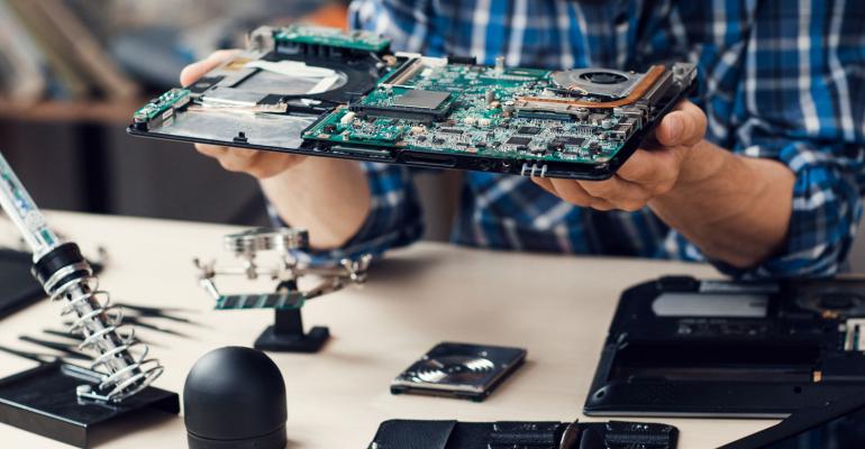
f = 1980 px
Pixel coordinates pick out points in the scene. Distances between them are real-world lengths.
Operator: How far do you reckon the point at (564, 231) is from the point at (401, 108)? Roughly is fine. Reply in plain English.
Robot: The estimated distance from the point at (401, 108) to the point at (564, 231) is 0.4 m.
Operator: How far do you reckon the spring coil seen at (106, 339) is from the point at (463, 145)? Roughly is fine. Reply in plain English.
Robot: The estimated distance from the point at (463, 145) to the spring coil seen at (106, 339) is 0.3 m.
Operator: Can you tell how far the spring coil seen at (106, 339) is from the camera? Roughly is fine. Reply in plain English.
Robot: The camera sees the spring coil seen at (106, 339) at a depth of 1.3 m.
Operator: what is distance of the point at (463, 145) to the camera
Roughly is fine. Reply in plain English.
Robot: The distance between the lens and the point at (463, 145) is 1.2 m.
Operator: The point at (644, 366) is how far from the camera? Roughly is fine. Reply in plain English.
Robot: The point at (644, 366) lies at roughly 1.4 m from the camera.
